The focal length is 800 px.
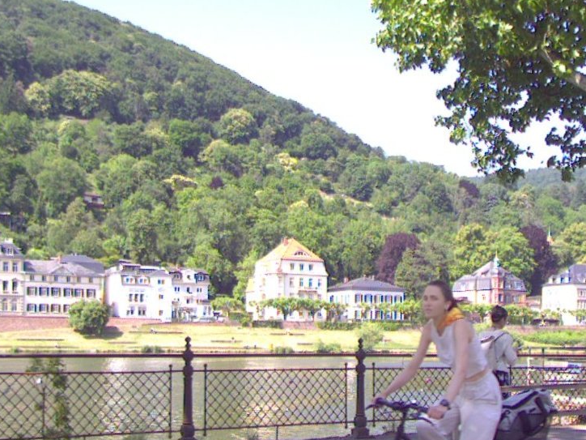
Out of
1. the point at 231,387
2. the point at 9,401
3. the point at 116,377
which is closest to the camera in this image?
the point at 9,401

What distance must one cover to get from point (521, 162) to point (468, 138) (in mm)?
1105

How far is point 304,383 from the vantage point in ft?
34.1

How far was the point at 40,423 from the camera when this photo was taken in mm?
9613

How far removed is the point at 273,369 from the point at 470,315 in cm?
531

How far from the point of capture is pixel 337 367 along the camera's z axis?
10.5 meters

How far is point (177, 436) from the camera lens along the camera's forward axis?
30.0 feet

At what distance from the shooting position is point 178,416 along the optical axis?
371 inches

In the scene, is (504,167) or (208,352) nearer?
(208,352)

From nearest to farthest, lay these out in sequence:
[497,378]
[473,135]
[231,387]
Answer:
1. [497,378]
2. [231,387]
3. [473,135]

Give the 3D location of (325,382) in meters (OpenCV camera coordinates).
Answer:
(0.43, 2.10, 10.56)

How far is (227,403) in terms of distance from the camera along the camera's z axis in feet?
32.0

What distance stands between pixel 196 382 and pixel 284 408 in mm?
1322

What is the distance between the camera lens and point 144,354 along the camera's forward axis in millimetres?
9411

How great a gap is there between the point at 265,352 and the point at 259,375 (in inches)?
11.8

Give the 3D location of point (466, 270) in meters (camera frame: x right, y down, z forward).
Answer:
(1.10, 0.31, 5.08)

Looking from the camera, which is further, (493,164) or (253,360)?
(493,164)

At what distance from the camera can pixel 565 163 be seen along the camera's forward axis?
55.8 ft

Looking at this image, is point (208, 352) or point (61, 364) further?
point (208, 352)

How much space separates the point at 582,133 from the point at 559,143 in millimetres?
581

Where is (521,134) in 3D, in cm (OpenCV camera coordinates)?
(432, -151, 1540)

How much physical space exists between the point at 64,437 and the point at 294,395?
9.76 feet

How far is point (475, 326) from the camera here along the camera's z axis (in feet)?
16.8
